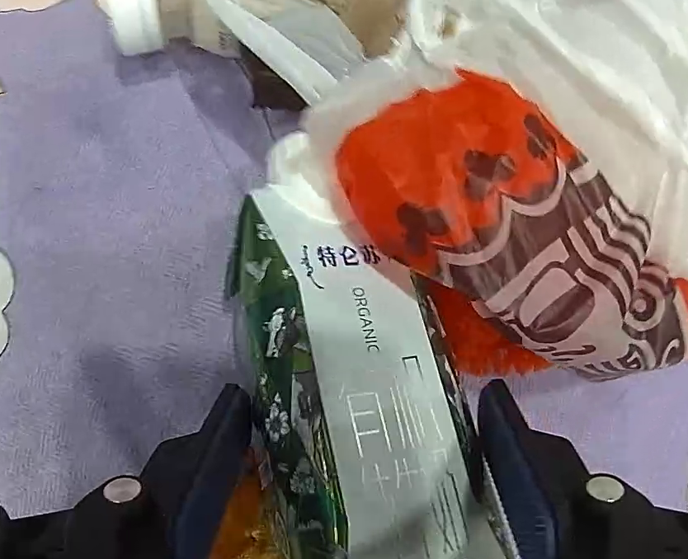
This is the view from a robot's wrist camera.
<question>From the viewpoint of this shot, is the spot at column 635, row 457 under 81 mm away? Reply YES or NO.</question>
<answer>NO</answer>
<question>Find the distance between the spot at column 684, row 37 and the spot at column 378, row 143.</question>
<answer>Around 89 mm</answer>
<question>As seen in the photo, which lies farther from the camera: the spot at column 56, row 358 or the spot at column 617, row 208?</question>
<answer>The spot at column 56, row 358</answer>
